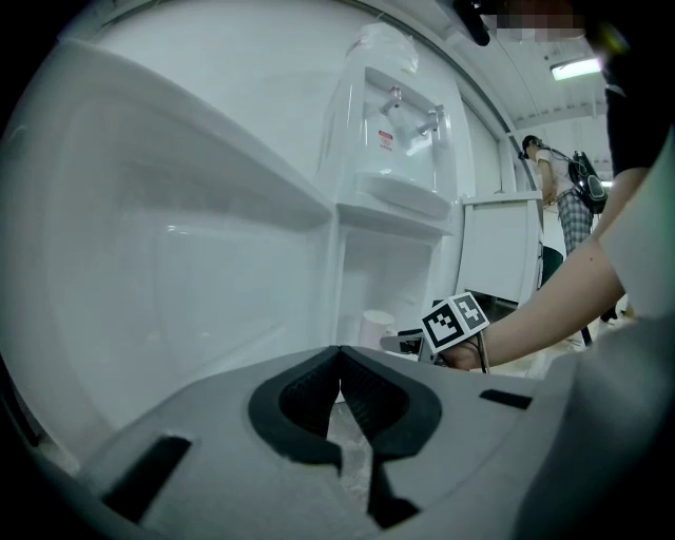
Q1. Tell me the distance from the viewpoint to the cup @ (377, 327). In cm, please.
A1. Its depth is about 35.9 cm.

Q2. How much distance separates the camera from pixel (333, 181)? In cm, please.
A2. About 22.8 cm.

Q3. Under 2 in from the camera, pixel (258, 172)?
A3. no

